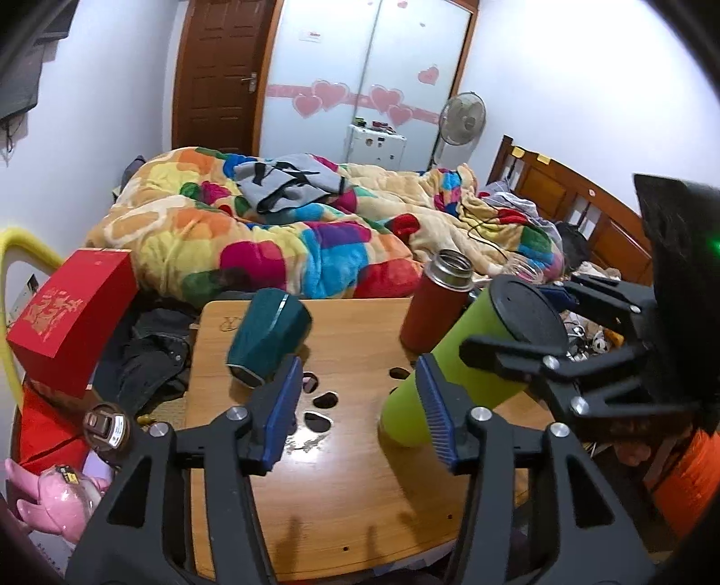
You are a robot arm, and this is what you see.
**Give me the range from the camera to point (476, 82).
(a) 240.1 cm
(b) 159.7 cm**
b

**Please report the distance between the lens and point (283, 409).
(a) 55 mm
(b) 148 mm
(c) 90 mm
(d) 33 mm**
c

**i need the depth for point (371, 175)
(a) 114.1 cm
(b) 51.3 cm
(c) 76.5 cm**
a

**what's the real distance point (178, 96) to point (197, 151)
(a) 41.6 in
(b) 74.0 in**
b

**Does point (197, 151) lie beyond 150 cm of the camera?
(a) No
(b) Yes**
a

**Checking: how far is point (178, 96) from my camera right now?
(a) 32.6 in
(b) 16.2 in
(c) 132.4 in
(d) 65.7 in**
d

